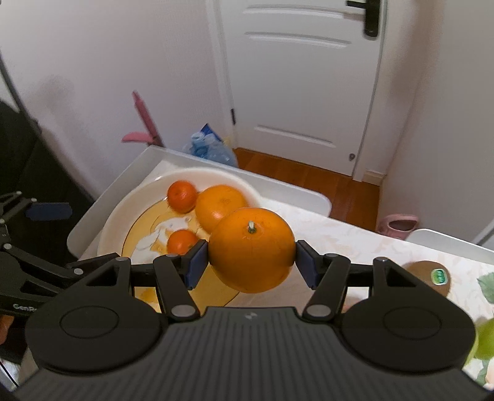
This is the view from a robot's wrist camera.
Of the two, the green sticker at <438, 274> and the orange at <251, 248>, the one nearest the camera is the orange.
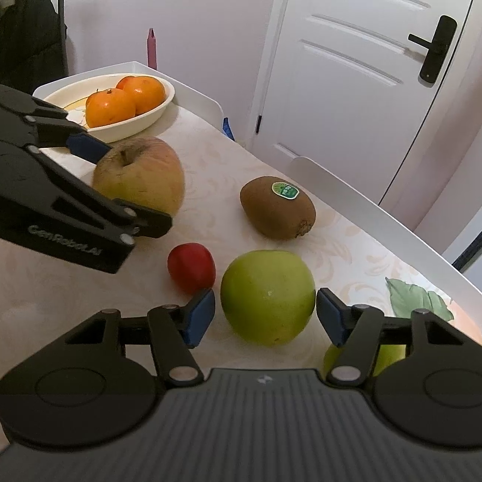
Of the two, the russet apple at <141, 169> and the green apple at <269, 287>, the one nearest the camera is the green apple.
